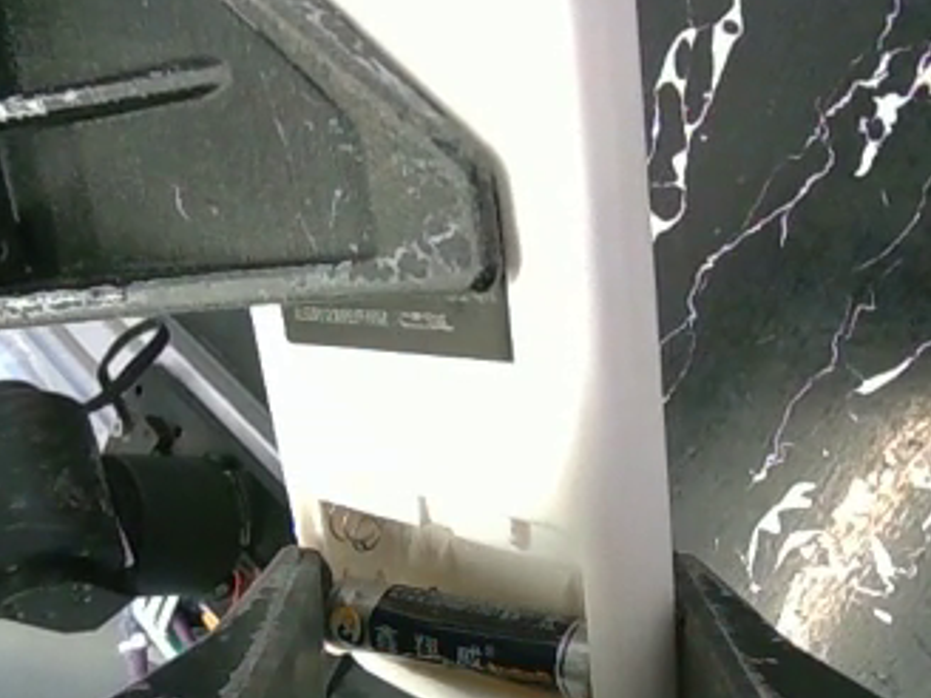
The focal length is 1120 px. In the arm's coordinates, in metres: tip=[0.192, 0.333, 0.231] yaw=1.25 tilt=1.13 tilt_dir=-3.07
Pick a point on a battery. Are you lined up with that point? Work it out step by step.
Battery: pixel (469, 648)
Going straight down, the gripper lands at: (509, 582)
Error right in the image: about 0.010 m, ignoring height (the point only appears left of the landing spot because of the viewpoint)
Error up in the image: about -0.007 m
Image right, in the arm's axes = (cos(yaw), sin(yaw)) = (cos(1.25), sin(1.25)) = (0.315, 0.949)
Image up, in the arm's axes = (-sin(yaw), cos(yaw)) = (-0.949, 0.315)
Move = error right * image right + error up * image up = 0.010 * (0.315, 0.949) + (-0.007) * (-0.949, 0.315) = (0.010, 0.007) m
Target = tip + move = (0.192, 0.333) + (0.010, 0.007) = (0.202, 0.340) m
Distance to move = sqrt(0.010^2 + 0.007^2) = 0.012 m
Lined up (within 0.02 m)? 0.012 < 0.02, so yes
